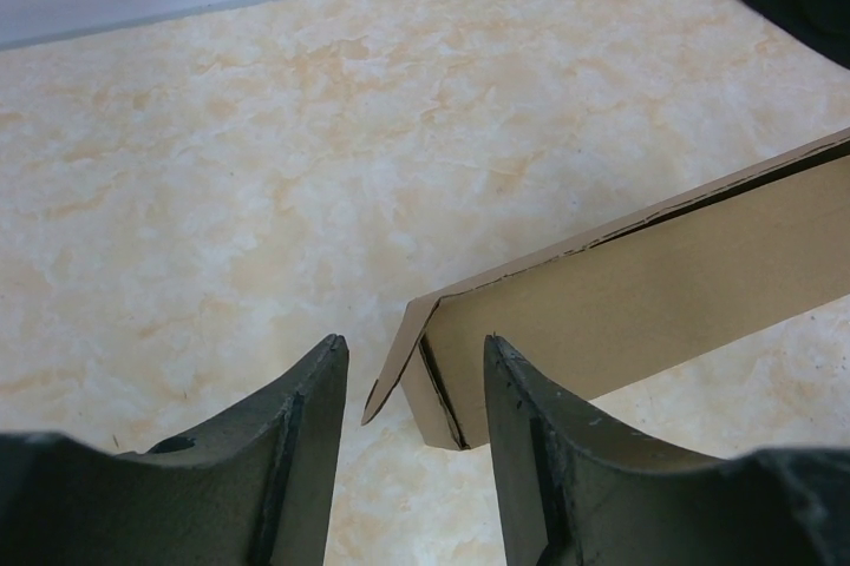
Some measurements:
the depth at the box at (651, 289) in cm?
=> 21.9 cm, roughly.
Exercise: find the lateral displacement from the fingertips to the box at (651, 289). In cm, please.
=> It's 10.2 cm to the right.
